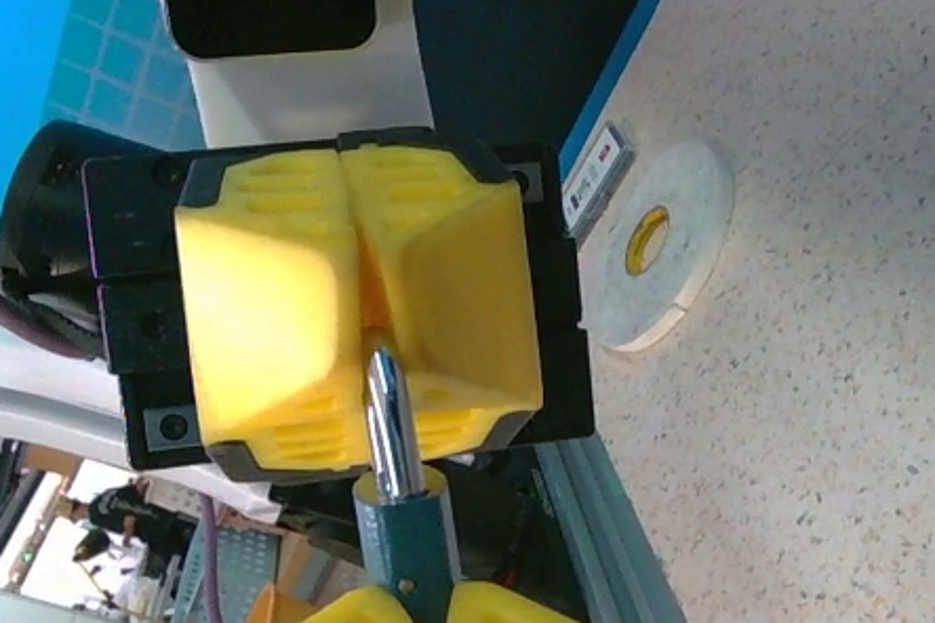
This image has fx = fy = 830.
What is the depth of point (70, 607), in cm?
394.9
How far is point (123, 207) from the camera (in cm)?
16.4
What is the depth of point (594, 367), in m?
0.487
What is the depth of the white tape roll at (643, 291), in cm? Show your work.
Real size ≈ 12.1 cm
Edge pixels: (601, 341), (713, 148)
Size in pixels = sqrt((713 - 601)^2 + (341 - 148)^2) = 223 px
Distance from the camera = focal length * real size / size in pixels = 830 * 12.1 / 223 = 45.0 cm
